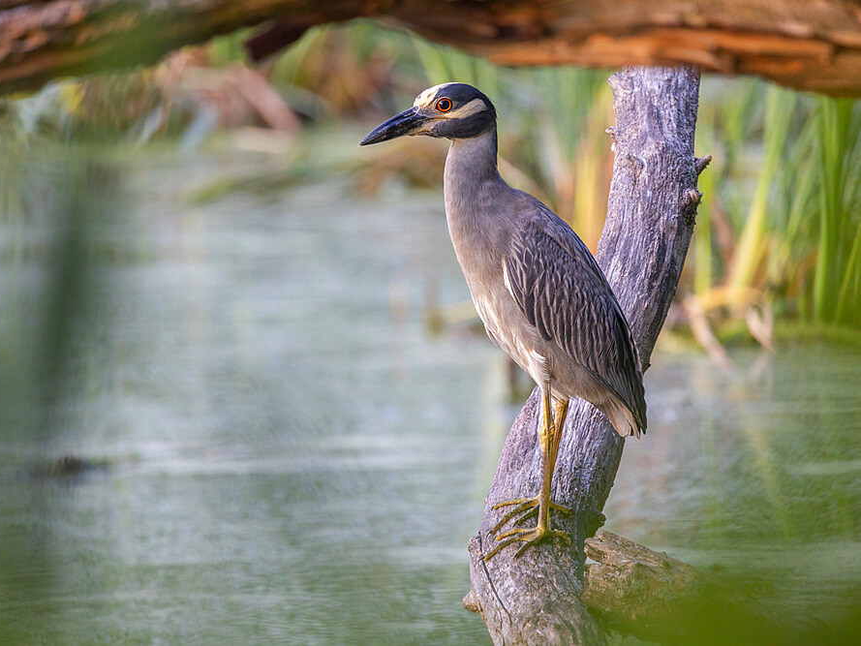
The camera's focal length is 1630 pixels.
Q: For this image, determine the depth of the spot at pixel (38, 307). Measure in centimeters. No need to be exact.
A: About 77 centimeters.
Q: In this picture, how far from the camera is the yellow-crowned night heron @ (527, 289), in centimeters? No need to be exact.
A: About 169 centimeters.
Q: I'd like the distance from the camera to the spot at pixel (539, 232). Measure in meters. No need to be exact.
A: About 1.71 meters.
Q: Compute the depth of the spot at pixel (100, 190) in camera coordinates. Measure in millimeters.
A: About 773 millimeters.
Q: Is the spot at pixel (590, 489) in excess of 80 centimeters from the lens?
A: Yes.
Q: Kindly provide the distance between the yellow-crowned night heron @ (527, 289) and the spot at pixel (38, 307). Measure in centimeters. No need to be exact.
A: About 97 centimeters.
